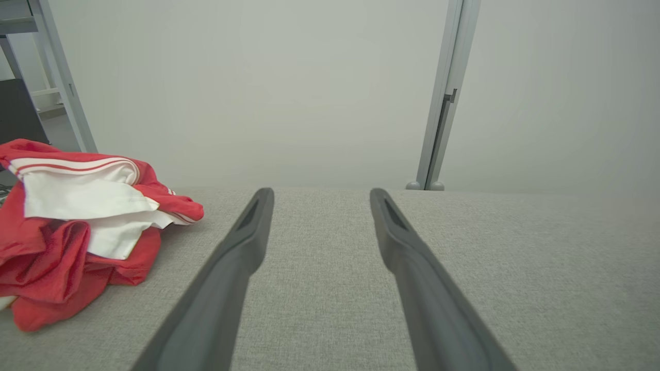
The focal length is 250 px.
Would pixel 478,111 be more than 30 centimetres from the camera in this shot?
Yes.
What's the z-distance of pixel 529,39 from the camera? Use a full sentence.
The distance between the lens and pixel 529,39 is 56.1 centimetres.
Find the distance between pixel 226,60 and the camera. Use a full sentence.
Looking through the camera, pixel 226,60 is about 61.6 centimetres away.
